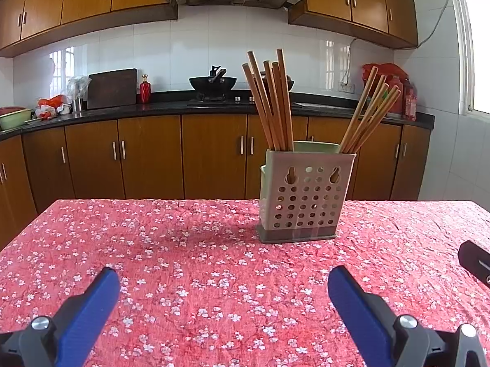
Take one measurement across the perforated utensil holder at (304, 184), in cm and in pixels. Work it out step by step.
True size ≈ 15.5 cm
Edges: (302, 241), (309, 141)
Size in pixels = √((309 - 302)² + (241 - 141)²) = 100 px
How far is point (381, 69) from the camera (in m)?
1.663
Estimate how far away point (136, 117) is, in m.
1.342
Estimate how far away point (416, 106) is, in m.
1.617
